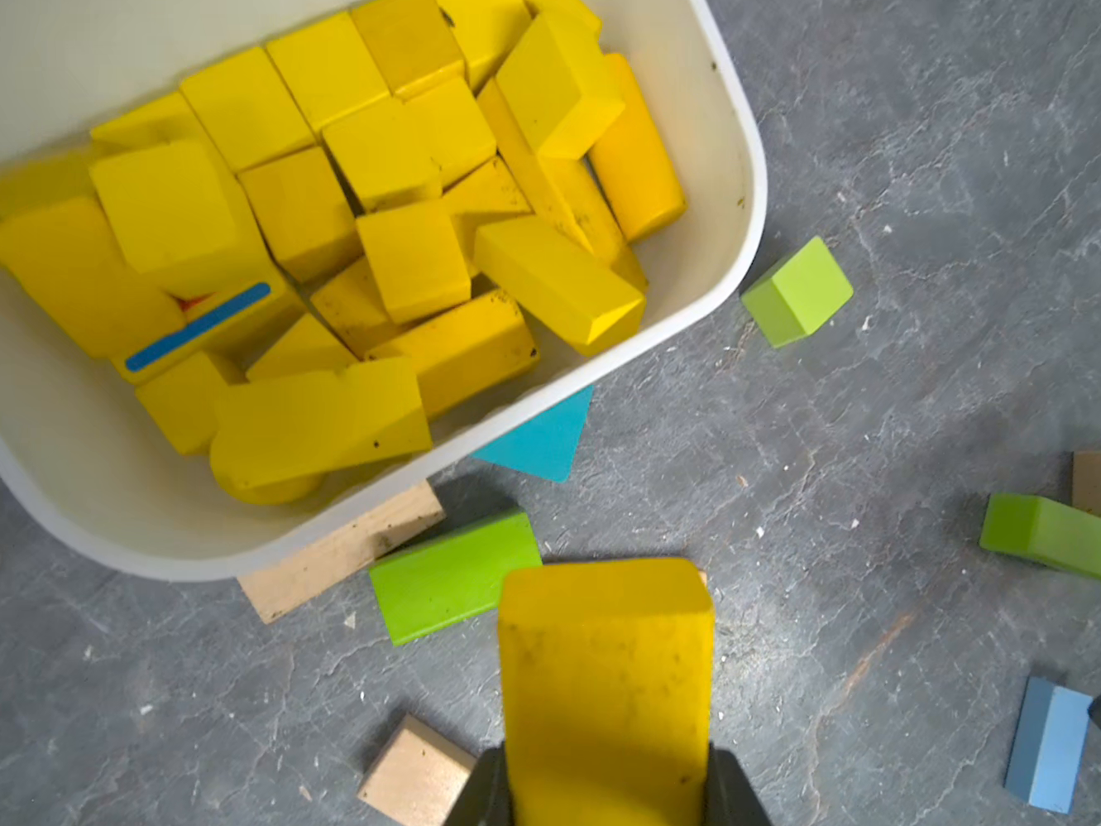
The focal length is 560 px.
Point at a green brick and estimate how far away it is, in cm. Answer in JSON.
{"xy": [446, 581], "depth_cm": 20.3}
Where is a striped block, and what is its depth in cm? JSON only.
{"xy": [198, 328], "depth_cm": 18.3}
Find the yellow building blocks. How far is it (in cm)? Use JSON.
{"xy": [334, 213], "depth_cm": 19.3}
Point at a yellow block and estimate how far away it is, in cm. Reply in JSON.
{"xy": [607, 660], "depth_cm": 7.5}
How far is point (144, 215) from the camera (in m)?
0.154
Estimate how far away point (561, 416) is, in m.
0.212
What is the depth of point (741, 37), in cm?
25.9
